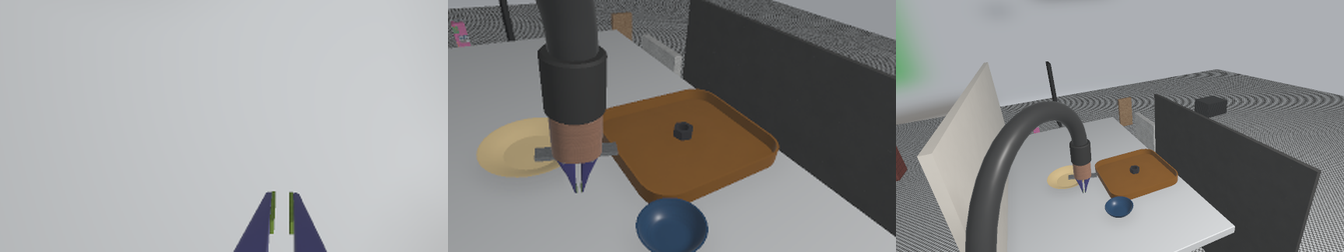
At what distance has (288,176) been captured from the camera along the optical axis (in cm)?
16.7

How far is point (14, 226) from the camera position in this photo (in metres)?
0.23

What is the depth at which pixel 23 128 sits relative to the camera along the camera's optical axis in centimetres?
19.8

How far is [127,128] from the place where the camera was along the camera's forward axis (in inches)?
7.14

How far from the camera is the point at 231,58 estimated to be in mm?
151

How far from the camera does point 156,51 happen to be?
16.0 cm

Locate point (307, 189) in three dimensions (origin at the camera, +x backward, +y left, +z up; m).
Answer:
(-0.167, -0.048, -0.035)

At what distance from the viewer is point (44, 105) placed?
189mm

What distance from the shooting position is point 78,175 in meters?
0.20

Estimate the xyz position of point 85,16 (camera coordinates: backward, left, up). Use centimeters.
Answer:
(-16.3, 6.8, 5.6)

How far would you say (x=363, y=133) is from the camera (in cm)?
14.7
